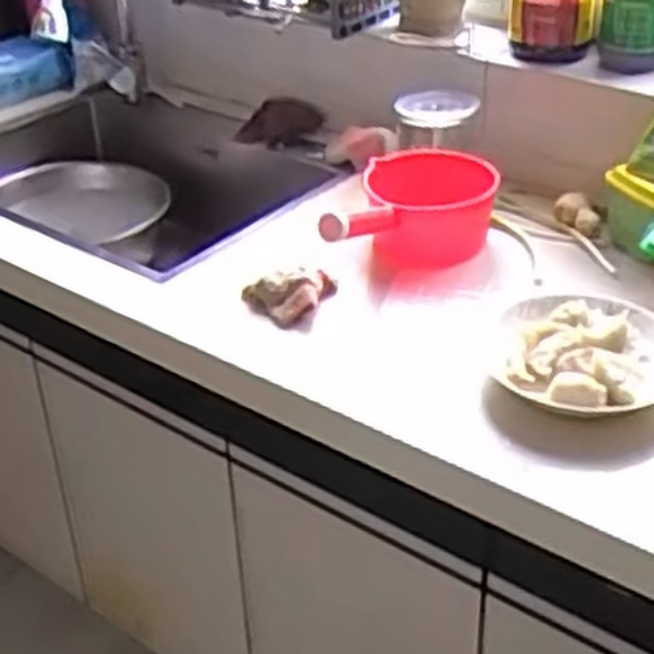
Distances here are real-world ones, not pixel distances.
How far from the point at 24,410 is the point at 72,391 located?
0.16m

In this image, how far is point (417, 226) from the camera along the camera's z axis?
4.393 feet

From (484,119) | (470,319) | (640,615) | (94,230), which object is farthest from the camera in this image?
(94,230)

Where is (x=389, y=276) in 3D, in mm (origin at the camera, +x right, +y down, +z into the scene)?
(80, -65, 1324)

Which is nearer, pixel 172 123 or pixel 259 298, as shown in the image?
pixel 259 298

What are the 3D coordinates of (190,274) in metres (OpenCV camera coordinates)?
(-0.177, -0.069, 1.344)

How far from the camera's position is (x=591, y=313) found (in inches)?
43.49

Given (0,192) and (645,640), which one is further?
(0,192)

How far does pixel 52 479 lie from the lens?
1.65 metres

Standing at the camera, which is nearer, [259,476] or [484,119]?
[259,476]

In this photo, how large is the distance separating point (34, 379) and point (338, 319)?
561 mm

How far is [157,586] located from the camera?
1.60 m

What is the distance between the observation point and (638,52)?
4.627 feet

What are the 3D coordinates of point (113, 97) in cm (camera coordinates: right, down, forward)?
(-38.4, -41.3, 185.3)

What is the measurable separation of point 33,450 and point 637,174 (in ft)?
3.32

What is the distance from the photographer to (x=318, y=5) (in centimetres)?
161.2

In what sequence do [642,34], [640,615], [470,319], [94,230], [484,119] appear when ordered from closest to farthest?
[640,615], [470,319], [642,34], [484,119], [94,230]

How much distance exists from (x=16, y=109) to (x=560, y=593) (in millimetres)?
1350

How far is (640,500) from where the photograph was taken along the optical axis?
3.043ft

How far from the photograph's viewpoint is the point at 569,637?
1040 mm

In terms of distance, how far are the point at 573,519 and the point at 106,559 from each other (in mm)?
959

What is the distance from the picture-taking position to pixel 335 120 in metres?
1.69

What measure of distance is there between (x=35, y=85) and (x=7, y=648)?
119.9 centimetres
